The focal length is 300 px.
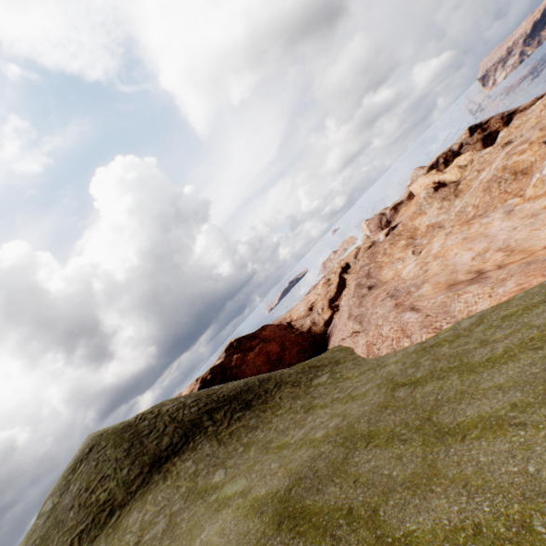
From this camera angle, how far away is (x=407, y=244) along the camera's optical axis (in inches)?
1424

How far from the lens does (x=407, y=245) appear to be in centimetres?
3587

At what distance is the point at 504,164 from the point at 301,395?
78.0ft

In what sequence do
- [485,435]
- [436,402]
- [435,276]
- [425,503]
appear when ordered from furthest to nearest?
[435,276]
[436,402]
[485,435]
[425,503]

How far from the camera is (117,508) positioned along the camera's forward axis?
1547 cm

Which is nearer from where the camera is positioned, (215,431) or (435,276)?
(215,431)

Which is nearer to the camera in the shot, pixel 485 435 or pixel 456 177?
pixel 485 435

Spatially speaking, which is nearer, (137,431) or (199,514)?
(199,514)

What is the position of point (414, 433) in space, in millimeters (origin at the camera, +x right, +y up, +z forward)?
(3860, -4382, 8080)

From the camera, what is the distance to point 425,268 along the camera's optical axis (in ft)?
76.2

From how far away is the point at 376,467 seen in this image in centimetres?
765

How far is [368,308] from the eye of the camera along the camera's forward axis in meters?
26.6

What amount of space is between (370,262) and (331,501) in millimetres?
35353

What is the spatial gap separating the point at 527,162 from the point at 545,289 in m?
16.7

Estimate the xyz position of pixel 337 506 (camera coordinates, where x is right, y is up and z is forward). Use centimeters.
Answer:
(152, -558, 699)

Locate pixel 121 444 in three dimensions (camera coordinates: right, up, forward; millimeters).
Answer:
(-10329, -11654, 19704)

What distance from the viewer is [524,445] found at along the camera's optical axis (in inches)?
209

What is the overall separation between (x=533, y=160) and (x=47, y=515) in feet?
130

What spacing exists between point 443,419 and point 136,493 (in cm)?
1658

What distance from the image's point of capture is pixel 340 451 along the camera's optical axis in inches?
364

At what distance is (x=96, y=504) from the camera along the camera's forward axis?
16.1 m

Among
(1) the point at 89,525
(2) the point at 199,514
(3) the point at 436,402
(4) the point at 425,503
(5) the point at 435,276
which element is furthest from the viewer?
(5) the point at 435,276

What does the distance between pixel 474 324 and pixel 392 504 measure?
933 cm
